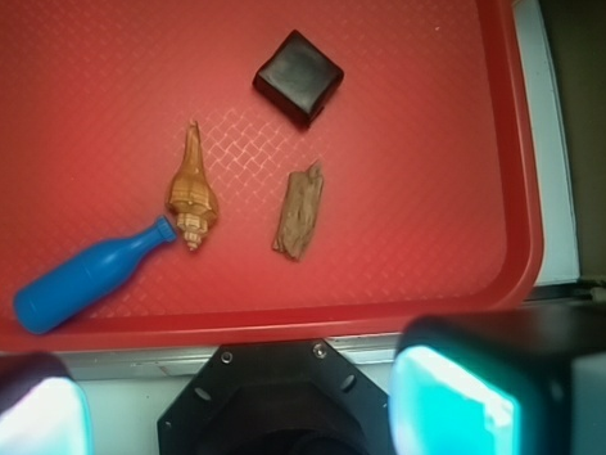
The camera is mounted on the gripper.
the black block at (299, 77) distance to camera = 27.4 cm
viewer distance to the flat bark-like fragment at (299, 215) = 27.7 cm
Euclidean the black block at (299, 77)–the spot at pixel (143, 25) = 11.7 cm
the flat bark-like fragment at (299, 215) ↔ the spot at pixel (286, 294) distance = 5.4 cm
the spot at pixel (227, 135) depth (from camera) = 28.4 cm
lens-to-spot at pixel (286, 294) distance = 28.4 cm
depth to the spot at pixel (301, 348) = 26.8 cm
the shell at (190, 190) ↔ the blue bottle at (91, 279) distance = 8.0 cm
